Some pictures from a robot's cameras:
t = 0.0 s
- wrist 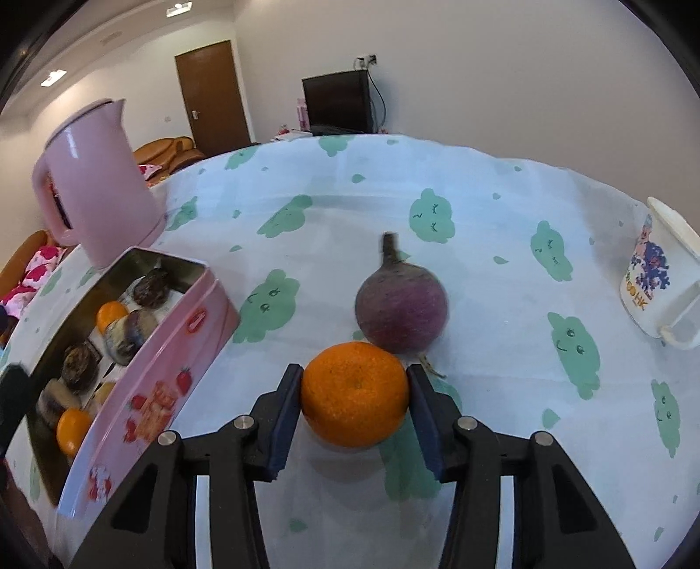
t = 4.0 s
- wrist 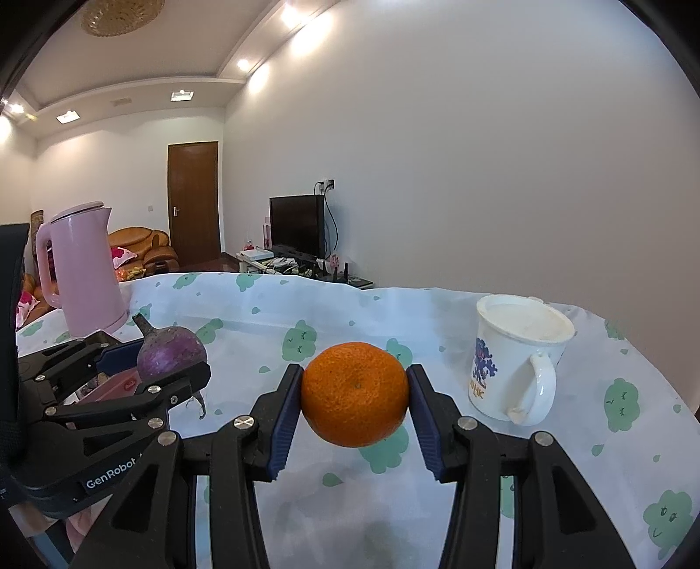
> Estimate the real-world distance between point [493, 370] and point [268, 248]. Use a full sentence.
From point [493, 370] to point [268, 248] it is 2485 millimetres.
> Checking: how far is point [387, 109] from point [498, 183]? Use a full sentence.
The vector from point [387, 109] to point [498, 183] has a length of 785 millimetres.
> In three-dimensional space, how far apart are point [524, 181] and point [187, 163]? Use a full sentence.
In the real scene, point [524, 181] and point [187, 163] are separated by 4426 millimetres, point to point.
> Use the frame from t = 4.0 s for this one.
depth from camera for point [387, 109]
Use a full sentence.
Point [387, 109] sits 1240 millimetres from the camera.
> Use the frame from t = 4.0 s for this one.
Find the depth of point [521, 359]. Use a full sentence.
From the lens, point [521, 359] is about 177 millimetres away.
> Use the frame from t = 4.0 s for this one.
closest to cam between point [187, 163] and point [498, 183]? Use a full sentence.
Between point [187, 163] and point [498, 183], the one closer to the camera is point [498, 183].
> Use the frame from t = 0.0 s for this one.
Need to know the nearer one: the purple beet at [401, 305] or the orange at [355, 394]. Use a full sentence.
Of the purple beet at [401, 305] and the orange at [355, 394], nearest the camera position is the orange.
